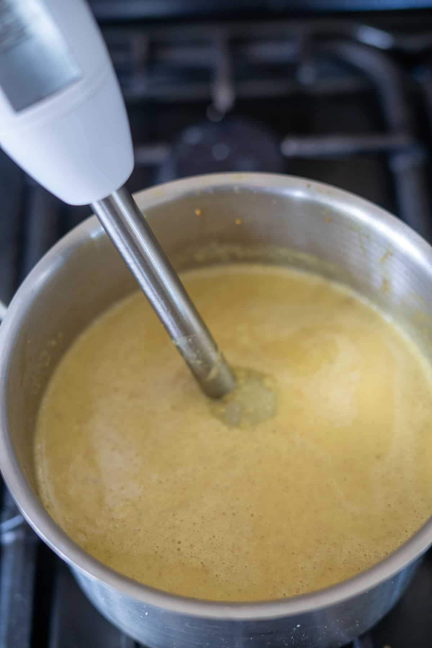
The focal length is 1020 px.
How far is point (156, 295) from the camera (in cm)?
49.3
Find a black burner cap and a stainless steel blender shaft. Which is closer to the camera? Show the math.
Black burner cap: pixel (223, 149), depth ≈ 66.1 cm
Stainless steel blender shaft: pixel (164, 291), depth ≈ 49.2 cm
Comparison: 49.2 < 66.1
Closer: stainless steel blender shaft
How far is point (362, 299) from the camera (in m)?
0.621
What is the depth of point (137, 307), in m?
0.627
